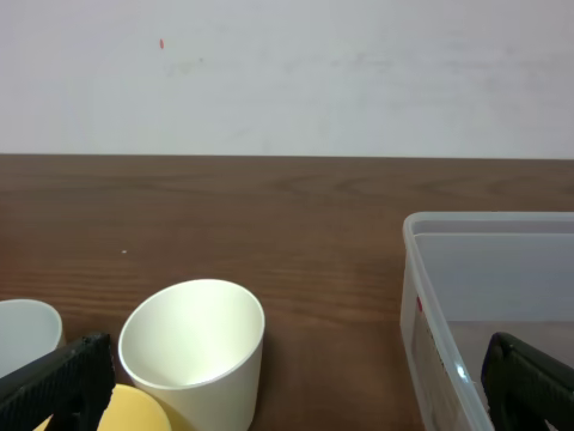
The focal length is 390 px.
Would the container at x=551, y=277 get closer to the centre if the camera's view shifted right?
yes
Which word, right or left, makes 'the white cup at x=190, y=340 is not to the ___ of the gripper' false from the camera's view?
left
